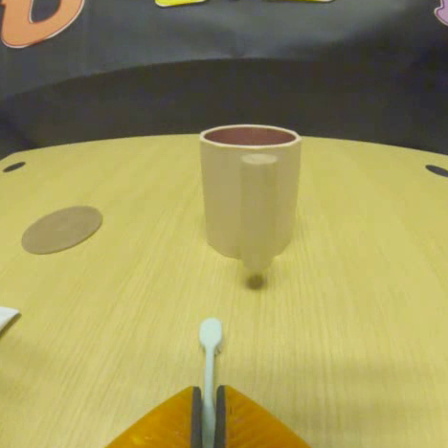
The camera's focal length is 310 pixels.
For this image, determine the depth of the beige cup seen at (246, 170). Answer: 16.4 centimetres.
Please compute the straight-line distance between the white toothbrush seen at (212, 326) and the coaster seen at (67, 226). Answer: 22.2 centimetres.
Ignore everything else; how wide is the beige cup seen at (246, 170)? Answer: 7.2 centimetres.
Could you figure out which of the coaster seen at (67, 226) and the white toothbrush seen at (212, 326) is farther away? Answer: The coaster.
